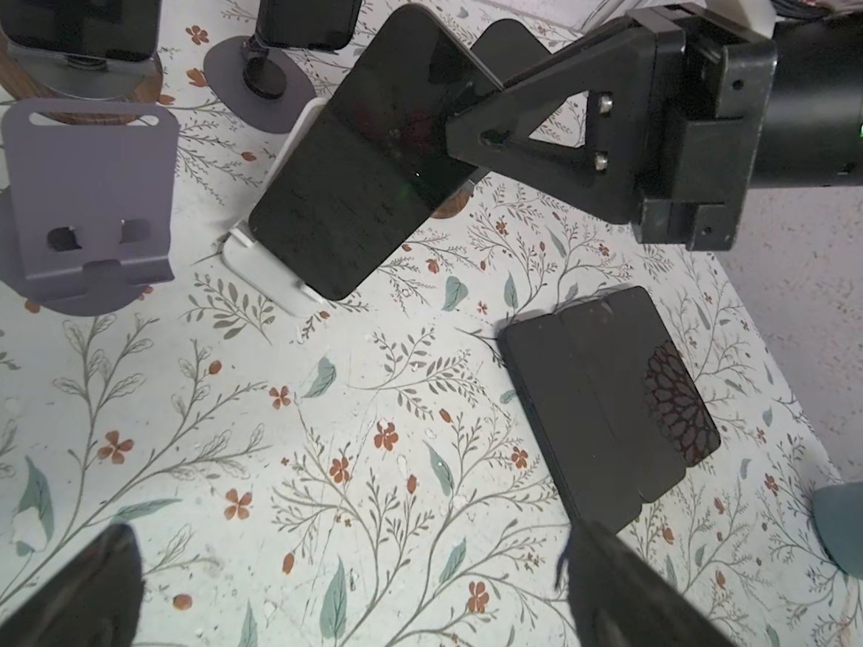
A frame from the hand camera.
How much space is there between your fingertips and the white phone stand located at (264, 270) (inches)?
8.3 inches
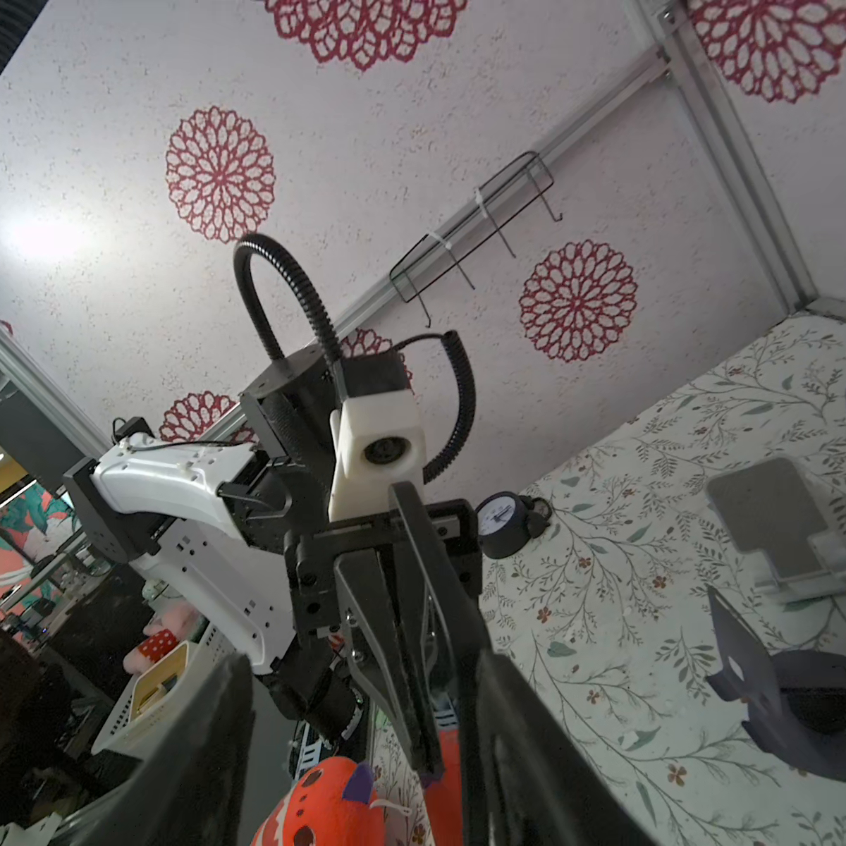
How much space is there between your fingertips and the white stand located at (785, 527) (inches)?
17.5 inches
